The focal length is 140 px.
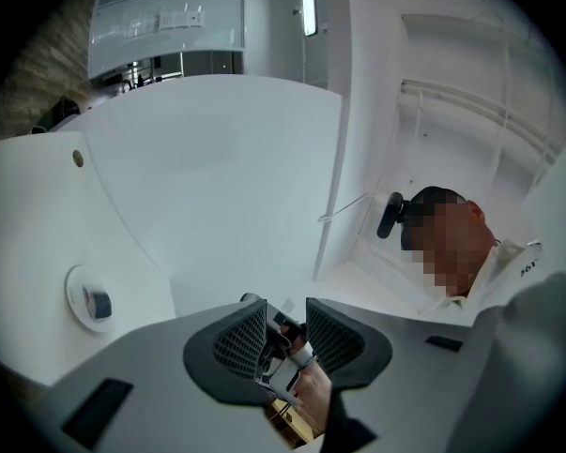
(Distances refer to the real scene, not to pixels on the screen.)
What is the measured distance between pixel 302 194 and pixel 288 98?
2.074 ft

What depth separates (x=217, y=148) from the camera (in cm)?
55.0

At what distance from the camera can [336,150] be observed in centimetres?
101.7

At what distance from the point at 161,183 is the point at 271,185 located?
0.564m

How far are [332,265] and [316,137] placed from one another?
1.915 metres

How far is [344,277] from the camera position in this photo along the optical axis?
2284 millimetres

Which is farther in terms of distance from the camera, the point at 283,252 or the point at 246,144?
the point at 283,252

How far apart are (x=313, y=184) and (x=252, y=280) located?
0.953 meters

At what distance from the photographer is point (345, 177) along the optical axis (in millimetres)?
1194

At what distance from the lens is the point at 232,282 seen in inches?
40.27

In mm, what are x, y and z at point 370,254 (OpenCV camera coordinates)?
(1516, 492, 2196)

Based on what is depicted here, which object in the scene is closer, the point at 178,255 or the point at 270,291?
the point at 178,255

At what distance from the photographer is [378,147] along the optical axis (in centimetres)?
134.3

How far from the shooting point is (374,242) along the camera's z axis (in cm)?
212.0

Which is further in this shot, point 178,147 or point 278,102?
point 278,102

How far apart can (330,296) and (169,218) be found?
2.256m

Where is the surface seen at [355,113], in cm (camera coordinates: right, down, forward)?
(55.4, -88.0, 85.2)

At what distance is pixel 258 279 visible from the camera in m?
1.210

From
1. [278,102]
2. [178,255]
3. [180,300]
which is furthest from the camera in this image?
[180,300]

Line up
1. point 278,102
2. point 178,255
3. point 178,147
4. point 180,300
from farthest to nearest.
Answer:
point 180,300, point 178,255, point 278,102, point 178,147

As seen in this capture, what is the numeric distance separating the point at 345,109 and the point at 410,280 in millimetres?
2540

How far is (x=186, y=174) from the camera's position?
0.524 metres

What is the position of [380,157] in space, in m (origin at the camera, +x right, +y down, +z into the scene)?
(1.238, -0.893, 1.477)
